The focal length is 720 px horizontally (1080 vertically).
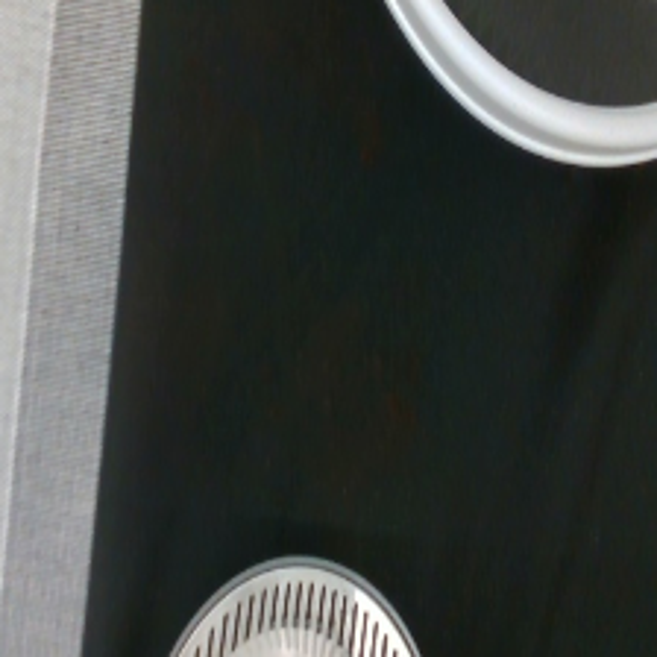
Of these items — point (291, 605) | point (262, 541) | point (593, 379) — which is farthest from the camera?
point (593, 379)

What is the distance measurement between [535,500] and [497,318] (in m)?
0.070

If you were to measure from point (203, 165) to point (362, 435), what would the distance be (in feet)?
0.416

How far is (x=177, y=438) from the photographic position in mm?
373

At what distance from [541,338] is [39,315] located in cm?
26.5

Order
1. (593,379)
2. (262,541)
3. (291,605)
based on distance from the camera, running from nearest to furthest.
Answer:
1. (291,605)
2. (262,541)
3. (593,379)

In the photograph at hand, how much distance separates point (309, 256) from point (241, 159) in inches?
1.93

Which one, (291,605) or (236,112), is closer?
(291,605)

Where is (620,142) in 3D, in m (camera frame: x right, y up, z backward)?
(0.152, 0.067, -0.393)

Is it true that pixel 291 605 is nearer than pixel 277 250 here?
Yes

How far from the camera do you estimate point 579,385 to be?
403 millimetres

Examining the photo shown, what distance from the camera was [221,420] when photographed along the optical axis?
0.376 metres

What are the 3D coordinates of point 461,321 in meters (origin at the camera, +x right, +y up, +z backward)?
(0.067, 0.003, -0.395)

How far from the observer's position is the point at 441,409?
1.288 feet

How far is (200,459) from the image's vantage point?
0.375m

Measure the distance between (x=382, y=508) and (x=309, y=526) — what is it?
4.0 cm

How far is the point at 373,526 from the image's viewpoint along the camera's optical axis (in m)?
0.387

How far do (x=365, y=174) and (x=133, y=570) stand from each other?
18.3 centimetres

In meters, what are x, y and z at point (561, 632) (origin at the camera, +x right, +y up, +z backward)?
(0.123, -0.111, -0.401)

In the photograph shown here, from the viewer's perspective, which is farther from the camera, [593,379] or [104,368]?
[593,379]

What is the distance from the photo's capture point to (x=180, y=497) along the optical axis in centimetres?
37.3

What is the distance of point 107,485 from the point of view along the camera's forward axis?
36.8cm

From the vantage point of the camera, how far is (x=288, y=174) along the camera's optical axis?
1.256 feet
